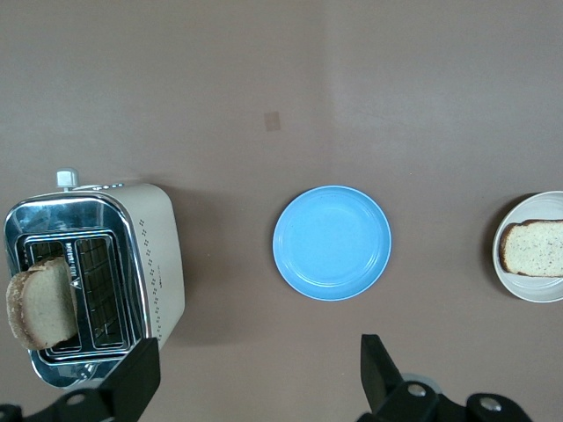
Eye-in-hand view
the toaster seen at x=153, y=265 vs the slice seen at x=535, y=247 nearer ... toaster
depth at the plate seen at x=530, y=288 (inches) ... 23.7
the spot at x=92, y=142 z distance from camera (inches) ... 21.8
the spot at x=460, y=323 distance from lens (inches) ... 24.5
